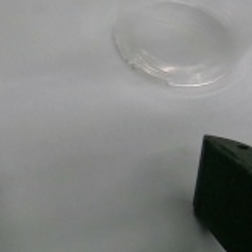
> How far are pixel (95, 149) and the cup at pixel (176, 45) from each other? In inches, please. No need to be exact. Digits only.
2
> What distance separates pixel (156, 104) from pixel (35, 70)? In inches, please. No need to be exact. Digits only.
2
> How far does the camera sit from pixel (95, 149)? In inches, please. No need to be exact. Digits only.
5
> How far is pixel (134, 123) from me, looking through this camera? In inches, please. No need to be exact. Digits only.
5
